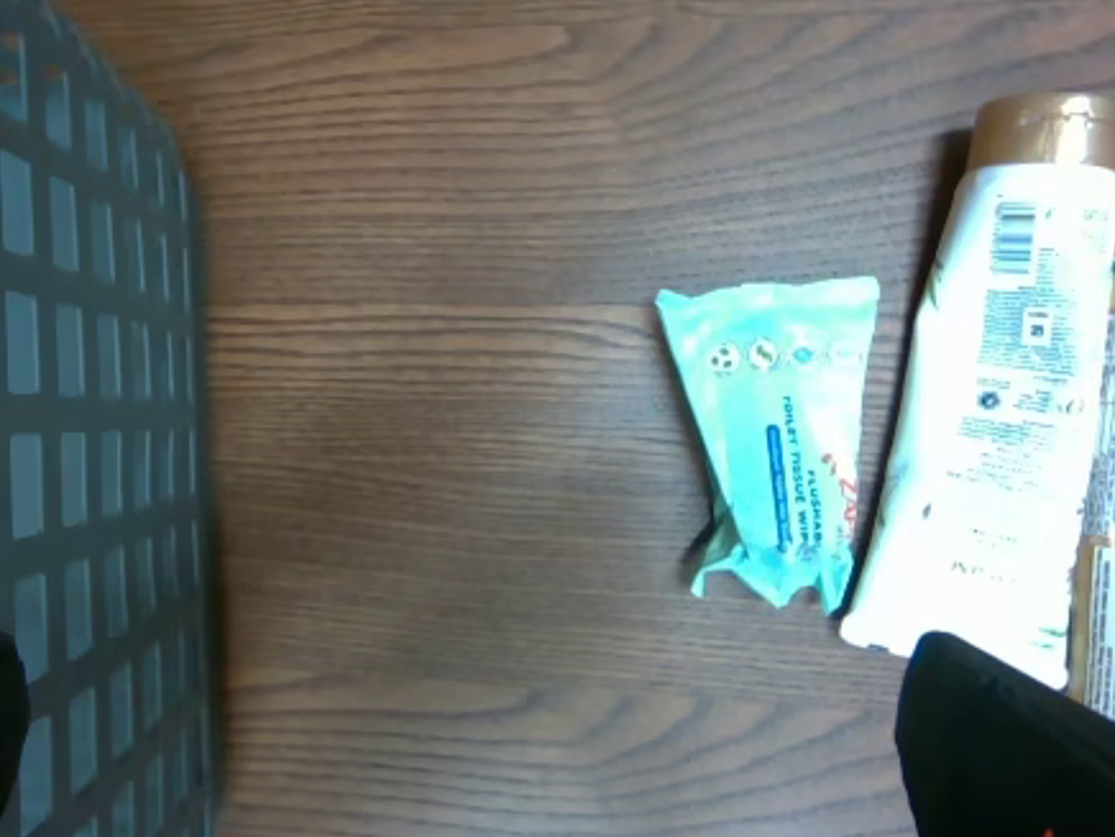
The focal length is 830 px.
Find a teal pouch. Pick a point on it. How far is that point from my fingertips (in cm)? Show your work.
Where the fingertips would meet: pixel (439, 678), depth ≈ 9.5 cm
Teal pouch: pixel (765, 341), depth ≈ 32.0 cm
Forward = object depth - fingertip depth = 32.0 - 9.5 = 22.5 cm
Right of the fingertips ≈ 12.3 cm
Down from the fingertips ≈ -5.0 cm
Distance = sqrt(forward^2 + right^2 + down^2) = sqrt(22.5^2 + 12.3^2 + (-5.0)^2) = 26.1 cm
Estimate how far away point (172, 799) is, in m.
0.296
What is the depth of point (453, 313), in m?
0.363
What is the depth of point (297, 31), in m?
0.379
